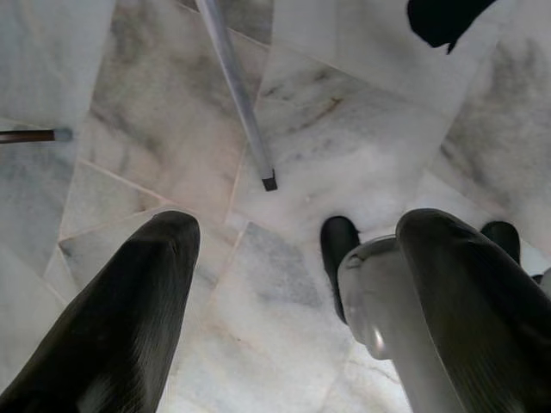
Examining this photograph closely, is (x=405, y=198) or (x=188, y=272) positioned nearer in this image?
(x=188, y=272)

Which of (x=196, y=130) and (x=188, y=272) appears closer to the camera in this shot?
(x=188, y=272)

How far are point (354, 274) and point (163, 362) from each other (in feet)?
0.918

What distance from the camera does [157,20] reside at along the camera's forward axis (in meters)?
0.641

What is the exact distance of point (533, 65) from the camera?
599mm

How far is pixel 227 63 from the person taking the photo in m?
0.400

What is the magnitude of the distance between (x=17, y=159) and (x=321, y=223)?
59.8 centimetres

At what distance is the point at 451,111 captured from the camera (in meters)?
0.608

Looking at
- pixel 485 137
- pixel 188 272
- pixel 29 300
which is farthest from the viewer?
pixel 29 300

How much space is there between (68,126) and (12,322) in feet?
1.316

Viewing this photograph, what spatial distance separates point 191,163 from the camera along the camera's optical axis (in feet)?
2.111

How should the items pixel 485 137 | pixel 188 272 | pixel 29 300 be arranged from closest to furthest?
1. pixel 188 272
2. pixel 485 137
3. pixel 29 300

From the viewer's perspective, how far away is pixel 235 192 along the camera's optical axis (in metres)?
0.638

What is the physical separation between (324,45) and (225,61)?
0.952ft

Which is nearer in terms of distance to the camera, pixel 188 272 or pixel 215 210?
pixel 188 272

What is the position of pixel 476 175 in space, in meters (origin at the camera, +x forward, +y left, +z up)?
(0.607, -0.344, 0.055)

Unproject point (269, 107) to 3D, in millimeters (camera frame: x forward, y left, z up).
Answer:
(628, 18, 180)

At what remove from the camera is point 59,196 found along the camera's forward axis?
2.199 ft

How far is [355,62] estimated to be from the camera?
617 mm

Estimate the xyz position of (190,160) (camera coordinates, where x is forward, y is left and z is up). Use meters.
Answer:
(0.643, 0.162, 0.086)

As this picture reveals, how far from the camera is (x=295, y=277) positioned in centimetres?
63.3

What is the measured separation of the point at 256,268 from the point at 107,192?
31.9 cm

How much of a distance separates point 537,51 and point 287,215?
516 mm
